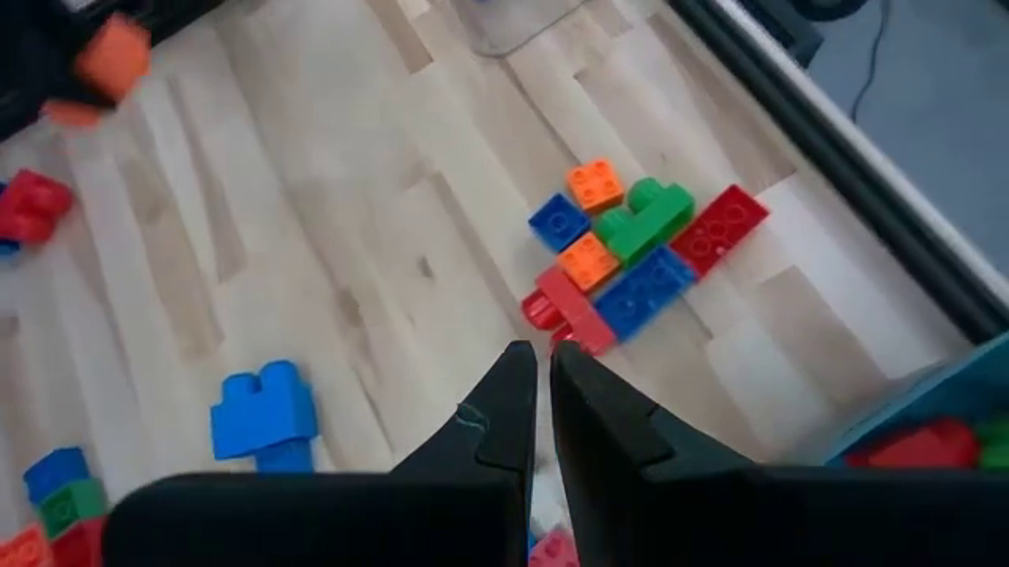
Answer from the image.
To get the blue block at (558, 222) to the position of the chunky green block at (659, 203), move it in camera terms 65 millimetres right, 10 millimetres up and 25 millimetres back.
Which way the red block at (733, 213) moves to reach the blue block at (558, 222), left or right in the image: left.
